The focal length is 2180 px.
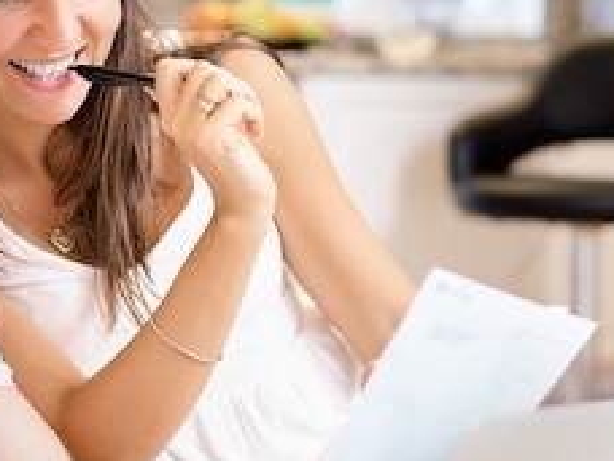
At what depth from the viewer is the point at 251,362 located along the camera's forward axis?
84.3 inches

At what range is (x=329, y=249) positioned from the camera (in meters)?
2.17

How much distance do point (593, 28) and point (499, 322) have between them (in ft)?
18.6

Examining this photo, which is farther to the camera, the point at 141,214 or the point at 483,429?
the point at 141,214

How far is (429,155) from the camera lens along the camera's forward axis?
5.58 metres

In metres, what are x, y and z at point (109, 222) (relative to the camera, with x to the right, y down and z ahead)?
(-0.19, -0.01, 2.11)

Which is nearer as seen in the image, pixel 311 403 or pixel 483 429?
pixel 483 429

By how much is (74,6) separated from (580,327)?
75 cm

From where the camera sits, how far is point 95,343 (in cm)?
210

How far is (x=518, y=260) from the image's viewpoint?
5.88m

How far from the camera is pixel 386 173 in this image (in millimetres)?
5483

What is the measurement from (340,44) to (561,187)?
1.19 m

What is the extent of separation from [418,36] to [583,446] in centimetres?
476

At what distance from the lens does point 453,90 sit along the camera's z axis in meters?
5.60

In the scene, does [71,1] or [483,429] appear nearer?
[483,429]

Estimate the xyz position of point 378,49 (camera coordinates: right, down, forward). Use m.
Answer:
(0.19, -0.49, 5.89)

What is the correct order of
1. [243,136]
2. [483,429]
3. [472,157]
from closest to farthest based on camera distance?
[483,429] < [243,136] < [472,157]

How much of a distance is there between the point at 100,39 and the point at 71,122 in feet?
0.68

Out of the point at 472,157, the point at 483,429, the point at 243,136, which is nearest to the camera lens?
the point at 483,429

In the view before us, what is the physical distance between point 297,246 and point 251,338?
11 cm

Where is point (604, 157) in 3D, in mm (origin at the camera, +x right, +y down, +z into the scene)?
(829, -202, 6103)

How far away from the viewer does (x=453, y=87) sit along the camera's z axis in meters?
5.60

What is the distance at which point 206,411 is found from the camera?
211 centimetres
